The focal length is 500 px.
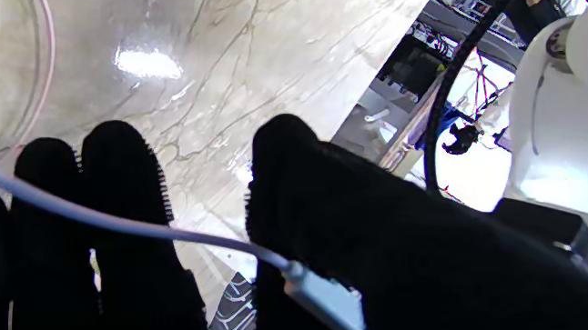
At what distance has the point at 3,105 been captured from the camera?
189mm

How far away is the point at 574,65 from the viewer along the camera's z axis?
21.4cm

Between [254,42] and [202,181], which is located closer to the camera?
[254,42]

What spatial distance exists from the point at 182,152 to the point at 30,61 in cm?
19.3

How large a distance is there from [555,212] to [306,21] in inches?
11.02

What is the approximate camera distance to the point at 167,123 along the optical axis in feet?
1.071

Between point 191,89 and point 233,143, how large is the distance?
136 millimetres

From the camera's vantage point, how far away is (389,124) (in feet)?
8.768

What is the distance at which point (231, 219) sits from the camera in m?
0.632

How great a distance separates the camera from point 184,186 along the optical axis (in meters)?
0.426

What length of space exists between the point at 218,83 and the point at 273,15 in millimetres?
62

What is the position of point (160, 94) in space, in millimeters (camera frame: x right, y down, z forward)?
(-81, -44, 296)

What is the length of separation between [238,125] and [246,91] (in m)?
0.043

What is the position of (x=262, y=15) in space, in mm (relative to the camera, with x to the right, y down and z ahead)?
(-23, -103, 349)

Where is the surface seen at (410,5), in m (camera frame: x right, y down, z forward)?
(0.142, -0.205, 0.694)

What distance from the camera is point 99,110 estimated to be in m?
0.251

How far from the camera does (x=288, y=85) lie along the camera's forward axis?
0.488m

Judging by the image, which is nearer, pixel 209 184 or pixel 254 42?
pixel 254 42

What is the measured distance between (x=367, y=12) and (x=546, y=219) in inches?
15.85

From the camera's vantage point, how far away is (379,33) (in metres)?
0.648
